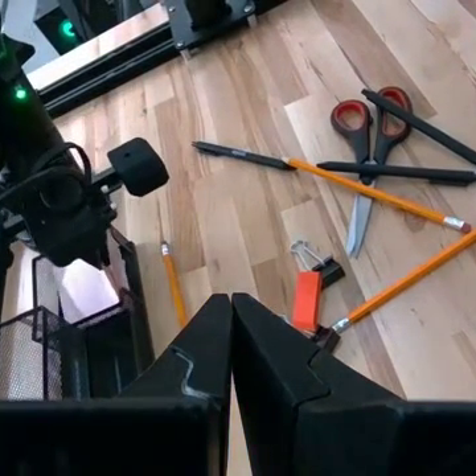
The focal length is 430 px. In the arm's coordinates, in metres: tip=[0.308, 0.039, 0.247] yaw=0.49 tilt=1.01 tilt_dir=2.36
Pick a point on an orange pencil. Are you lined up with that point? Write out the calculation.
Orange pencil: pixel (452, 222)
Going straight down, the gripper lands at: (368, 455)
Error right in the picture ≈ 0.107 m
Error up in the picture ≈ 0.172 m
Picture right, in the arm's axes = (cos(yaw), sin(yaw)) = (cos(0.49), sin(0.49)) = (0.882, 0.471)
Picture up, in the arm's axes = (-sin(yaw), cos(yaw)) = (-0.471, 0.882)
Move = error right × picture right + error up × picture up = 0.107 × (0.882, 0.471) + 0.172 × (-0.471, 0.882) = (0.013, 0.202) m
Target = tip + move = (0.308, 0.039) + (0.013, 0.202) = (0.321, 0.241) m
Distance to move = √(0.013² + 0.202²) = 0.202 m
Lined up (within 0.02 m)? 0.202 ≥ 0.02, so no
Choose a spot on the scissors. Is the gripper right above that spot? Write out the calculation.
Scissors: pixel (394, 131)
Going straight down, the gripper lands at: (368, 455)
Error right in the picture ≈ 0.088 m
Error up in the picture ≈ 0.286 m
Picture right, in the arm's axes = (cos(yaw), sin(yaw)) = (cos(0.49), sin(0.49)) = (0.882, 0.471)
Picture up, in the arm's axes = (-sin(yaw), cos(yaw)) = (-0.471, 0.882)
Move = error right × picture right + error up × picture up = 0.088 × (0.882, 0.471) + 0.286 × (-0.471, 0.882) = (-0.057, 0.294) m
Target = tip + move = (0.308, 0.039) + (-0.057, 0.294) = (0.251, 0.333) m
Distance to move = √((-0.057)² + 0.294²) = 0.299 m
Lined up (within 0.02 m)? 0.299 ≥ 0.02, so no
